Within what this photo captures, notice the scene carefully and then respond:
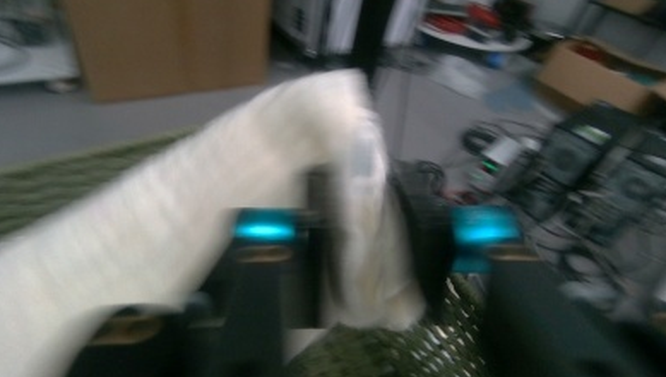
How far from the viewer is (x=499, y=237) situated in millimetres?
80

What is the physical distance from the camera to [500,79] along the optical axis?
93.39 inches

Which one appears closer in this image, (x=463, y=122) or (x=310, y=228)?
(x=310, y=228)

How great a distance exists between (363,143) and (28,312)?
16.8 cm

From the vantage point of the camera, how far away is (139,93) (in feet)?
5.071

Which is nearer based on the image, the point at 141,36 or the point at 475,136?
the point at 141,36

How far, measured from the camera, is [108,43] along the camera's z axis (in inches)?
53.53

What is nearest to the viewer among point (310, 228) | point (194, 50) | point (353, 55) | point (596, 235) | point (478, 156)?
point (310, 228)

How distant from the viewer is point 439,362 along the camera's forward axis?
235 mm

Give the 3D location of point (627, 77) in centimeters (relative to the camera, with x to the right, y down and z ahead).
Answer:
(149.7, -56.2, 190.0)

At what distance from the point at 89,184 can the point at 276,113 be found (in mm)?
156

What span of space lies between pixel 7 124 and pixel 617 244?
2283 mm

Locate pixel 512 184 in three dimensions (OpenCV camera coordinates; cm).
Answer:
(69.5, -1.7, 145.1)

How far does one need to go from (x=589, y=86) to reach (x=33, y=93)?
263.5 centimetres

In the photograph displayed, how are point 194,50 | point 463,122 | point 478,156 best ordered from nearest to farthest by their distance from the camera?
point 194,50, point 478,156, point 463,122

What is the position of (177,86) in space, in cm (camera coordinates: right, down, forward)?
(-69.1, -45.2, 162.3)

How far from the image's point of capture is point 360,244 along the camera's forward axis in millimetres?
94

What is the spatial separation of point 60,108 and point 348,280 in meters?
1.692

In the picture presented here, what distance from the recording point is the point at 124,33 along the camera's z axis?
53.73 inches

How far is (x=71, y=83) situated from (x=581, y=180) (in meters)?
1.966

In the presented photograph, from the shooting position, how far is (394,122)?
1.812 m

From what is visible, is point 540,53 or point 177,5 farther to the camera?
point 540,53

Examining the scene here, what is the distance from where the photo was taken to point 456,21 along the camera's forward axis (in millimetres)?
2445
